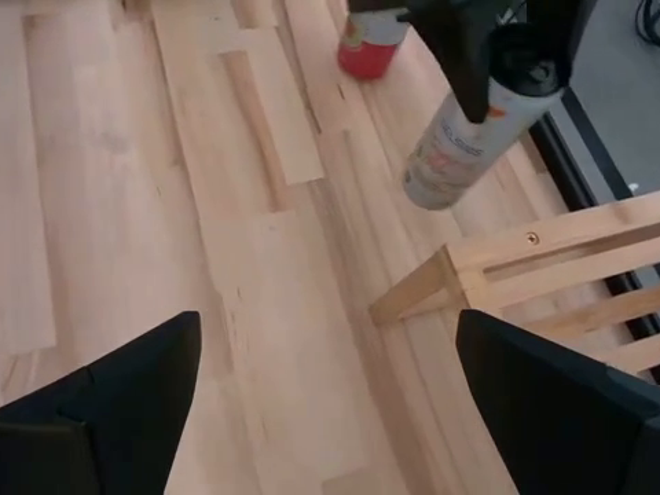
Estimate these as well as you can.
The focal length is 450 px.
the can at <373, 36> lateral side vs the fingertips:
right
the can at <373, 36> depth along approach from the gripper tips:
394 millimeters
